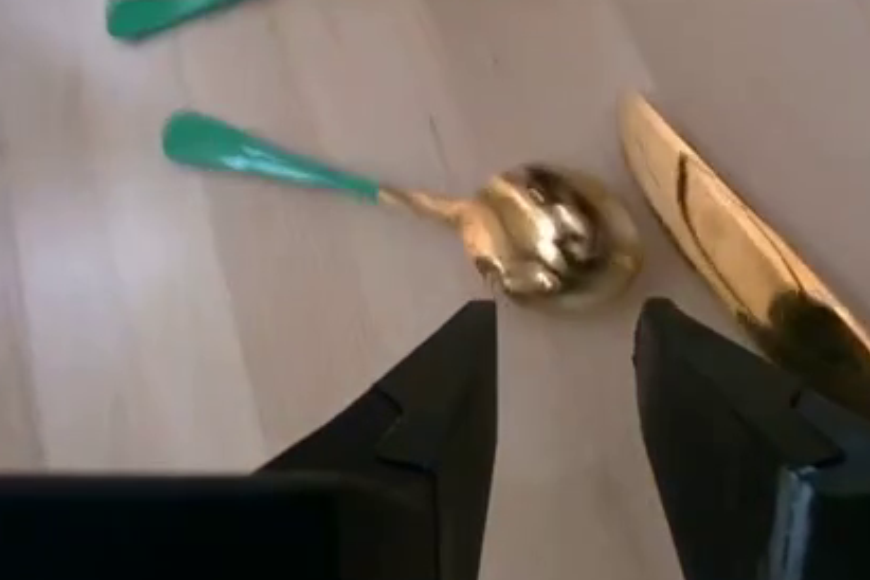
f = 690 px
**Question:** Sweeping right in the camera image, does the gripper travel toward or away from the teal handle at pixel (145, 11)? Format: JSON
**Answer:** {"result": "away from"}

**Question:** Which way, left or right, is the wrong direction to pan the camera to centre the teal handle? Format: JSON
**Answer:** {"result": "right"}

